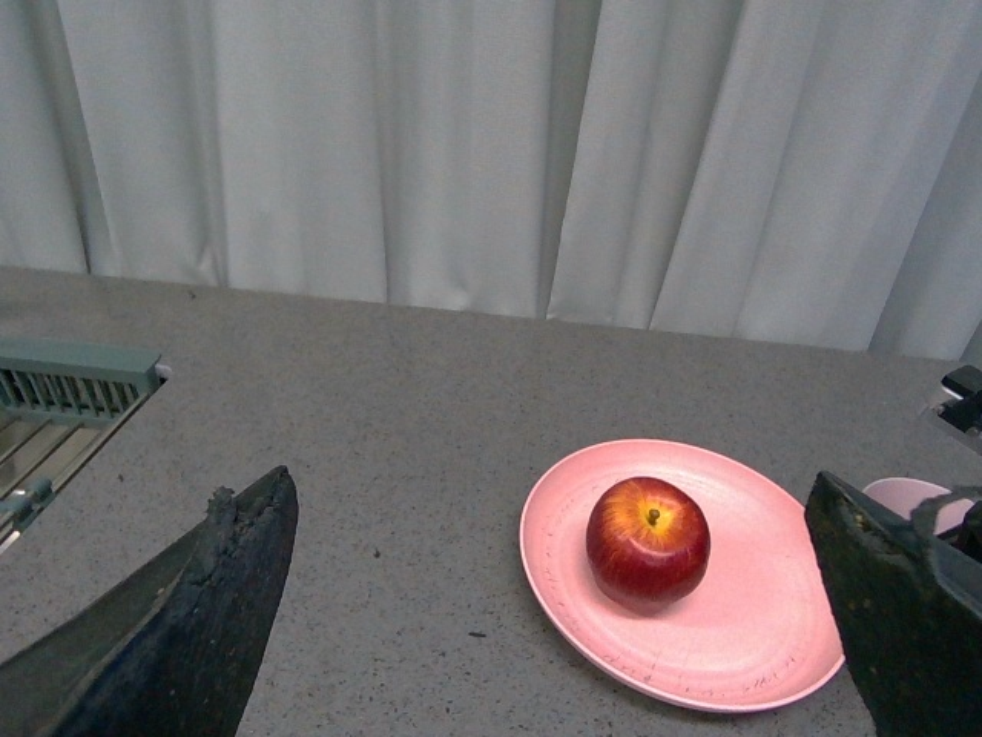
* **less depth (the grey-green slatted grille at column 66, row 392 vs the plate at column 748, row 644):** plate
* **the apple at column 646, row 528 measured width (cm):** 7.7
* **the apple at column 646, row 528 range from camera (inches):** 15.0
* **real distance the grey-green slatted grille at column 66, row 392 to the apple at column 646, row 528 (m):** 0.617
